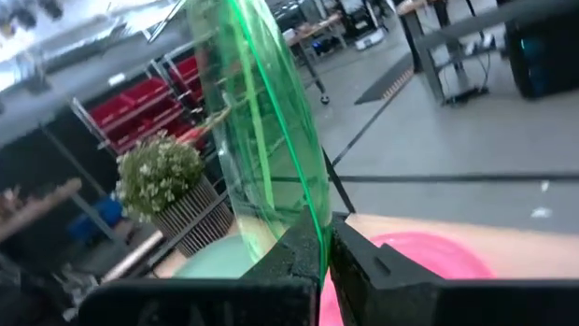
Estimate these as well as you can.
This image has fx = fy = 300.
the point at (346, 46) further from lens than the point at (456, 30)
(A) No
(B) Yes
B

What depth does the camera see the point at (571, 101) at?
(A) 173 centimeters
(B) 101 centimeters
(C) 59 centimeters
(D) 34 centimeters
A

Estimate the camera's range to the point at (236, 227).
(A) 60 centimeters
(B) 118 centimeters
(C) 31 centimeters
(D) 16 centimeters
A

